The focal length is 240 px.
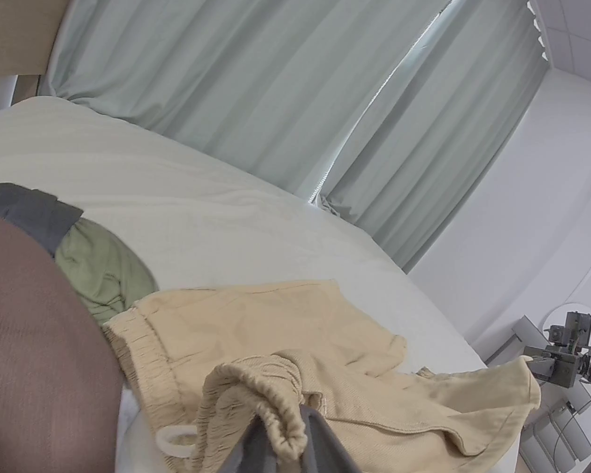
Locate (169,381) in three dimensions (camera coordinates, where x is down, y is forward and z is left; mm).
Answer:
(103, 144, 93)

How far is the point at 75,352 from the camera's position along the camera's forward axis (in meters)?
0.122

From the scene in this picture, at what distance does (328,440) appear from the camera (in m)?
0.056

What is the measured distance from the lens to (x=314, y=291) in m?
0.454

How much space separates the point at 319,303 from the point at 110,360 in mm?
339

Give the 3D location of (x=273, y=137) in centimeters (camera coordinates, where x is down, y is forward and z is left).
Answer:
(-49.1, 118.8, 10.5)

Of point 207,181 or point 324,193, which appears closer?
point 207,181

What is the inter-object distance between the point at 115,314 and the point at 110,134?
0.699 metres

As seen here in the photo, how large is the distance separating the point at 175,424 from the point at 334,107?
1.360 meters

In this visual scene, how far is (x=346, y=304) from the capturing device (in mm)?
497

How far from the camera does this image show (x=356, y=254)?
3.246 ft

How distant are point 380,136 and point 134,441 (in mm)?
1599

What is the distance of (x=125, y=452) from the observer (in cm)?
10.1

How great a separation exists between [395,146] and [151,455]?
1.661 metres

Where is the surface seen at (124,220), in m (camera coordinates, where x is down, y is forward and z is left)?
(-0.032, 0.319, 0.254)

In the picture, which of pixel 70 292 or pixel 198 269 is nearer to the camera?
pixel 70 292

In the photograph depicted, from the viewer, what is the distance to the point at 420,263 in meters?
2.121

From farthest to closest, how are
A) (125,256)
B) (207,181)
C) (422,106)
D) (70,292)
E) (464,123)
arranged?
(464,123), (422,106), (207,181), (125,256), (70,292)

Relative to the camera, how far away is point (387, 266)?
1.180 m

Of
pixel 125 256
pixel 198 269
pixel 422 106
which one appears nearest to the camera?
pixel 125 256

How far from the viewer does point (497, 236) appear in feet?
5.719

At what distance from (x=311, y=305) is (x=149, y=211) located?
0.322 metres

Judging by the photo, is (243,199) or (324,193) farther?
(324,193)
